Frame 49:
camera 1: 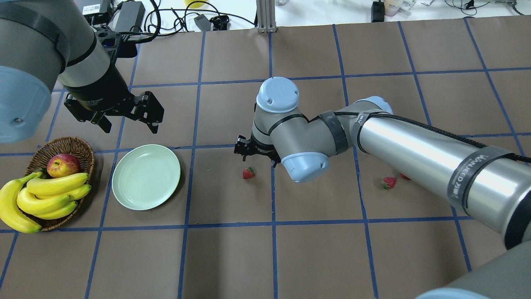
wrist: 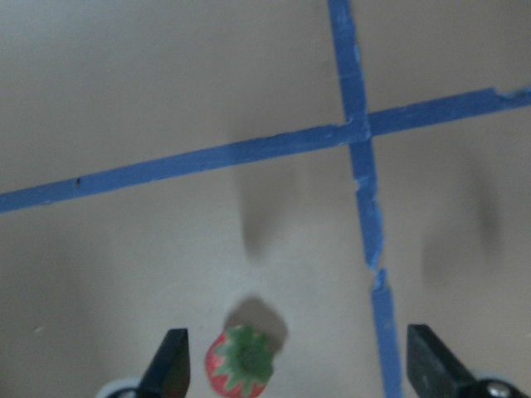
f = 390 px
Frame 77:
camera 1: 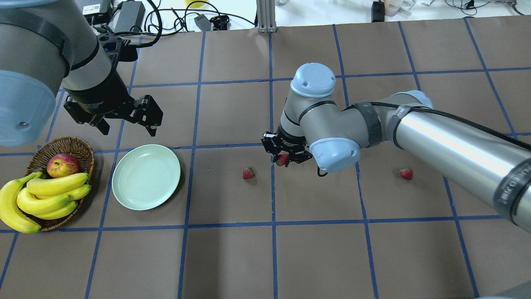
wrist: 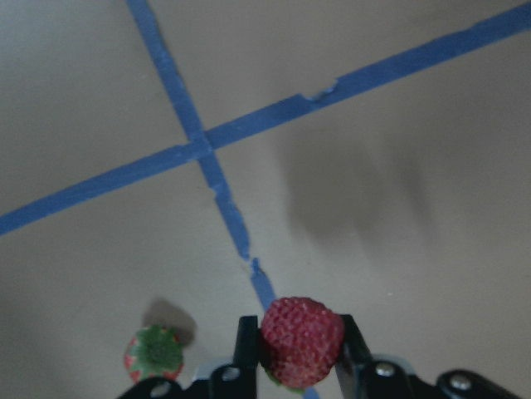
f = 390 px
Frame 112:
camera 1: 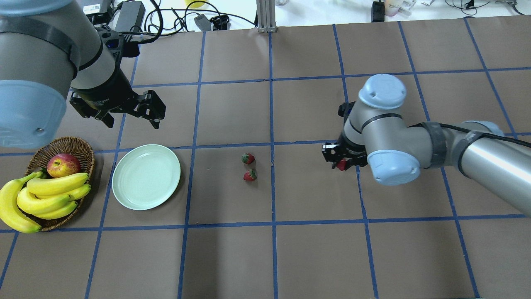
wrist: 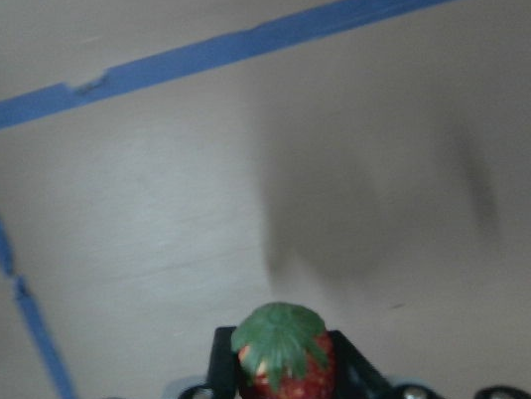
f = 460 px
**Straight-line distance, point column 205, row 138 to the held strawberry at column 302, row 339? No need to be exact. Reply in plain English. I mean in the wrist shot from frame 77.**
I get 10 cm.

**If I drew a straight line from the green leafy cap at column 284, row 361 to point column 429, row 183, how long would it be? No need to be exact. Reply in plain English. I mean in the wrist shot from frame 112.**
Roughly 9 cm in a straight line.

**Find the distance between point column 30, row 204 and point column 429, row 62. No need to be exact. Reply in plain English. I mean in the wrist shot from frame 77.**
21 cm or so.

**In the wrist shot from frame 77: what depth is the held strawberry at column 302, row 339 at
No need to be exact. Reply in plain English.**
Depth: 13 cm.

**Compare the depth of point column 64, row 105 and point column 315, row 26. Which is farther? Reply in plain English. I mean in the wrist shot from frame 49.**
Looks like point column 64, row 105.

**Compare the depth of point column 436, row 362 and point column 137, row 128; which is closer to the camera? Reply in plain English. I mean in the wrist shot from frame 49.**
Point column 436, row 362 is nearer.

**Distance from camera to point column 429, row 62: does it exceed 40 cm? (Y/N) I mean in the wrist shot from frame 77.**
N

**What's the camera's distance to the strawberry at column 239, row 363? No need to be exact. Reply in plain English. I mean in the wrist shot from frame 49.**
It's roughly 18 cm from the lens.

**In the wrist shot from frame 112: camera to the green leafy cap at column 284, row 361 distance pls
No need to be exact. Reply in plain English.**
12 cm.

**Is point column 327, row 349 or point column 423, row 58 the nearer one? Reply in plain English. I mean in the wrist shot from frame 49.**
Point column 423, row 58, it seems.

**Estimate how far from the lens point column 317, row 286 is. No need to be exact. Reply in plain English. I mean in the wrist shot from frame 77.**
20 cm or so.

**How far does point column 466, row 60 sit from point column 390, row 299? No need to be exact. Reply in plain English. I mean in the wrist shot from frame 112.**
Somewhere around 9 cm.

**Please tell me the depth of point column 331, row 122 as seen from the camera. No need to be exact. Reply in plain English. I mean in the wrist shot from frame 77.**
Roughly 18 cm from the viewpoint.

